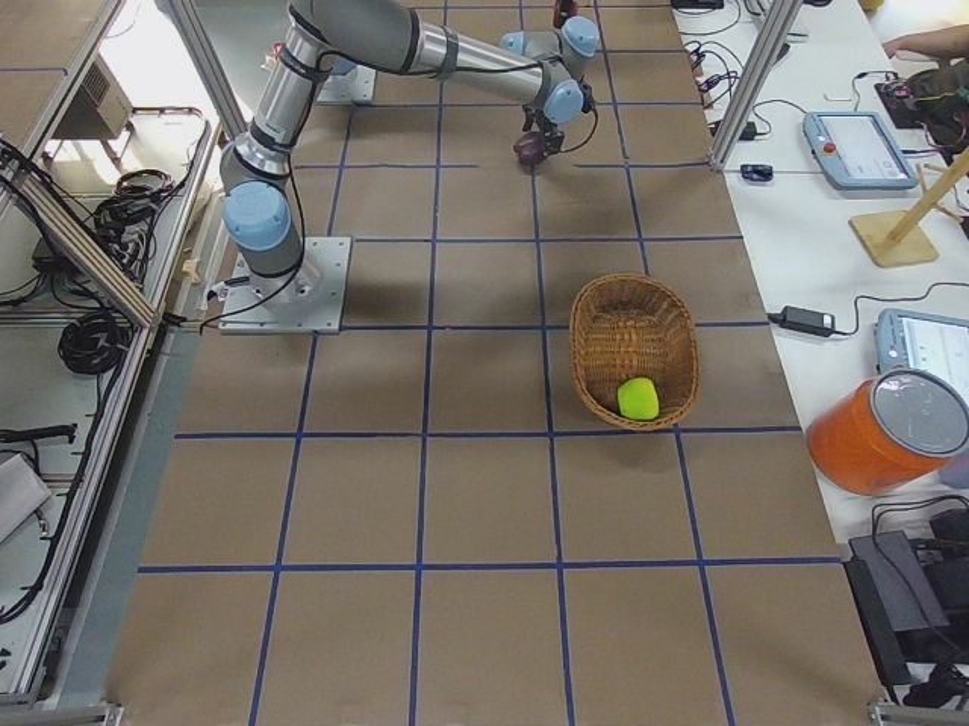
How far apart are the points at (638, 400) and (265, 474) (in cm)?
69.1
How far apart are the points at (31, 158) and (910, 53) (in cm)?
276.7
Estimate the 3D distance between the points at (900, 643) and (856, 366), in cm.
56.5
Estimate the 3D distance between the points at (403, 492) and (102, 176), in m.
2.213
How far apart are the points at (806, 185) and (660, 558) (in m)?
1.111
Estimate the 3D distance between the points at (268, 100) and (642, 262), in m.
0.827
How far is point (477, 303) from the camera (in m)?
1.213
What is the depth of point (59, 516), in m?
1.633
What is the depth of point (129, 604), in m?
0.918
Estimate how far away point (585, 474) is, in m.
1.023
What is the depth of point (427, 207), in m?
1.350
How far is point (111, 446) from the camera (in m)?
1.772
